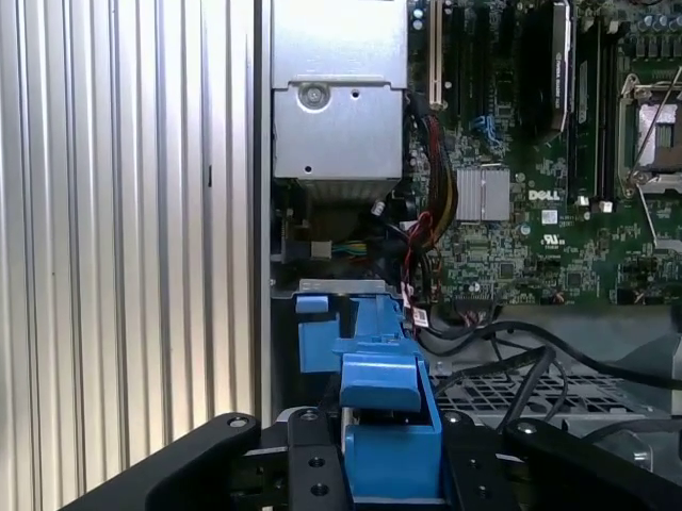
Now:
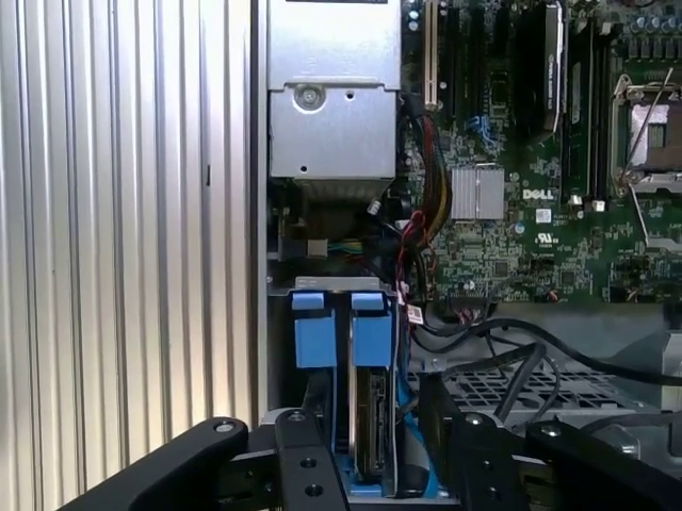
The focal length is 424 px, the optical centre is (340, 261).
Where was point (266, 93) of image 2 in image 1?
[270, 91]
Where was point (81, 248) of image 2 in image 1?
[81, 250]
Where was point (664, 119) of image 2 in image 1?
[672, 119]
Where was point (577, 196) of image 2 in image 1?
[583, 197]
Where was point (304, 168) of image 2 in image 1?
[308, 168]
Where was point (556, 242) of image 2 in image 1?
[563, 243]
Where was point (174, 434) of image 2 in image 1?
[175, 437]
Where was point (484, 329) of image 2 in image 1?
[489, 332]
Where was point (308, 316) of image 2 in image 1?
[312, 320]
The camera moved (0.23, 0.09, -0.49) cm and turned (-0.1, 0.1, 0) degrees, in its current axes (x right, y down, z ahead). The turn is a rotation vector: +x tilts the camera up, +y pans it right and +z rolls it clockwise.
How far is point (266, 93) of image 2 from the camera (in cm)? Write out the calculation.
In image 1: (270, 91)
Lens distortion: small
Without the rotation = (270, 91) rotated by (0.1, -0.1, 0) degrees = (269, 90)
Disparity in x = 269 − 266 = 3 px, too small to triangulate
Depth ≈ 20.6 cm
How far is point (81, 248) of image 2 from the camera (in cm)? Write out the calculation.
In image 1: (81, 250)
Lens distortion: small
Without the rotation = (81, 250) rotated by (0.1, -0.1, 0) degrees = (80, 249)
Disparity in x = 80 − 81 = -1 px, too small to triangulate
Depth ≈ 36.3 cm
